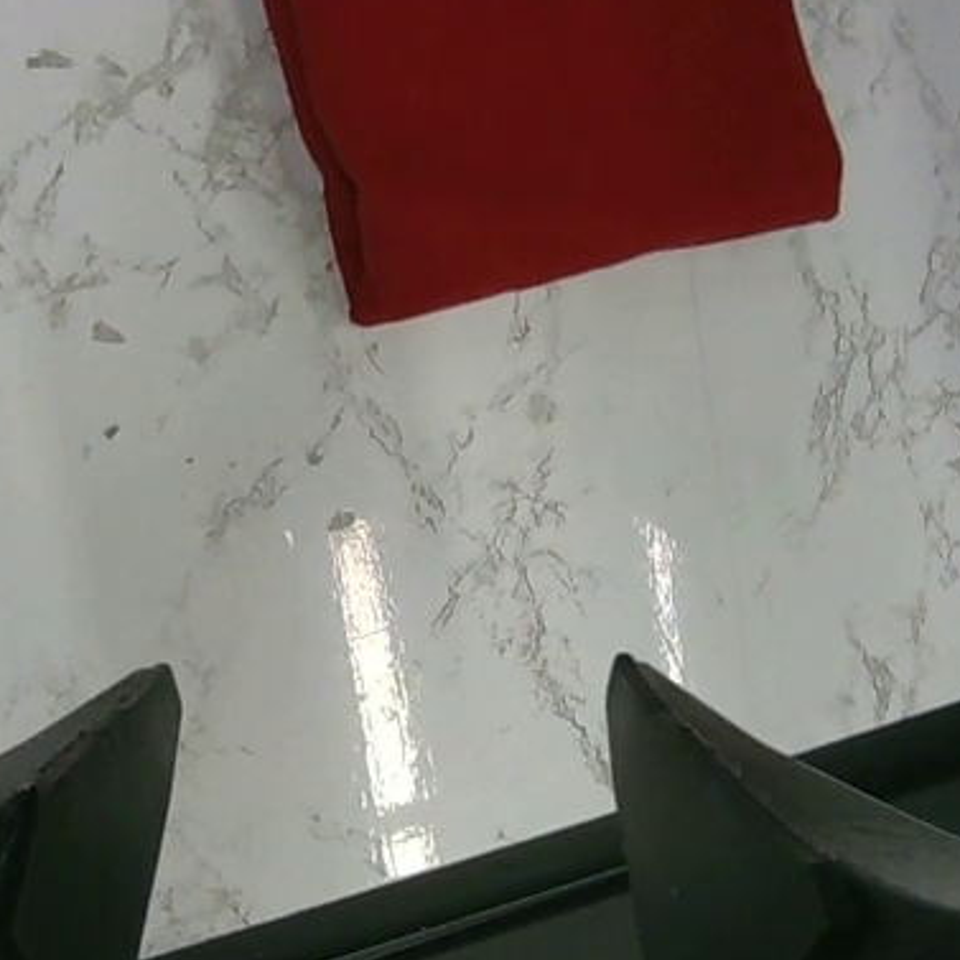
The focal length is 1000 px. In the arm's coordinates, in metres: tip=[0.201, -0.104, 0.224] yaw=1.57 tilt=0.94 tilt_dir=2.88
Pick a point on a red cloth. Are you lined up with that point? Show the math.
Red cloth: at (523, 113)
Where the gripper would land if lowered vertically: (197, 628)
Offset right in the picture: about 0.116 m
Offset up in the picture: about 0.188 m
Picture right, in the arm's axes = (cos(yaw), sin(yaw)) = (cos(1.57), sin(1.57)) = (0.001, 1.000)
Picture up, in the arm's axes = (-sin(yaw), cos(yaw)) = (-1.000, 0.001)
Move = offset right * picture right + offset up * picture up = 0.116 * (0.001, 1.000) + 0.188 * (-1.000, 0.001) = (-0.188, 0.116) m
Target = tip + move = (0.201, -0.104) + (-0.188, 0.116) = (0.013, 0.012) m
Distance to move = sqrt((-0.188)^2 + 0.116^2) = 0.221 m
Lined up (within 0.02 m)? 0.221 >= 0.02, so no
